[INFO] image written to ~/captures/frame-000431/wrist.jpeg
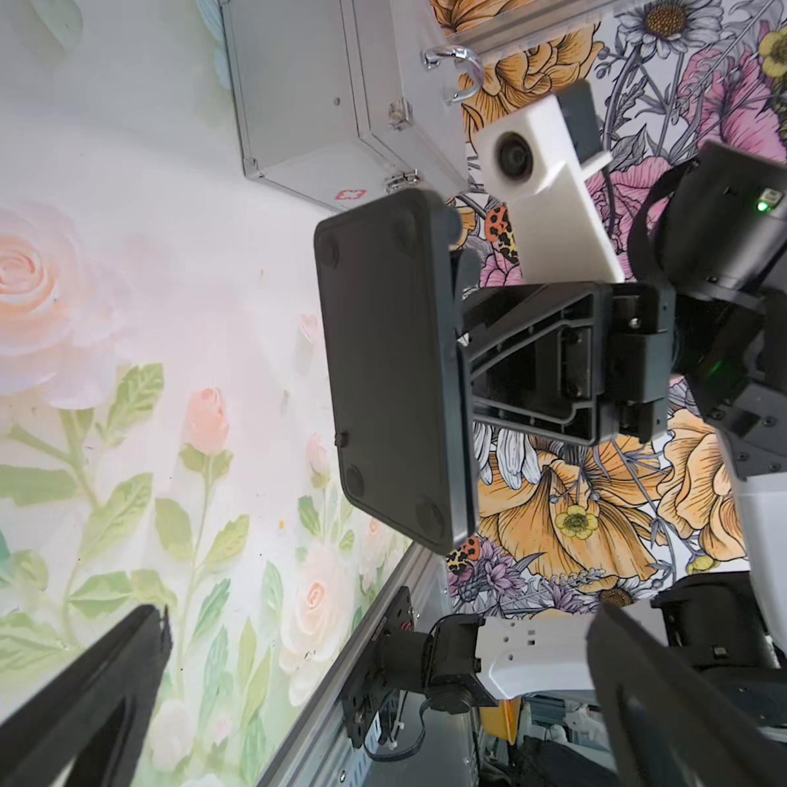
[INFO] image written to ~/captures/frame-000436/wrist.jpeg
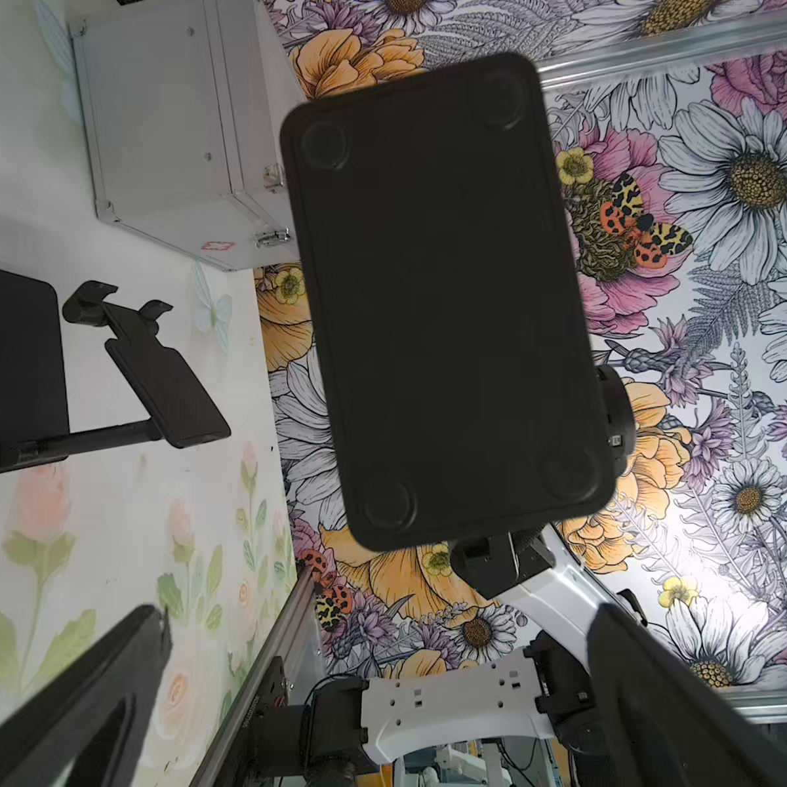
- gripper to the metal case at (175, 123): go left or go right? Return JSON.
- {"result": "left"}
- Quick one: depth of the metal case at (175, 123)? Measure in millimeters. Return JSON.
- {"result_mm": 364}
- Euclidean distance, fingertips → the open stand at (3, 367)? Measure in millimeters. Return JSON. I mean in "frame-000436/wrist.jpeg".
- {"result_mm": 289}
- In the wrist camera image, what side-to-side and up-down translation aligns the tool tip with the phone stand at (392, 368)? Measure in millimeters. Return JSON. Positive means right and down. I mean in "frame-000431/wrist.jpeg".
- {"right_mm": 4, "down_mm": -21}
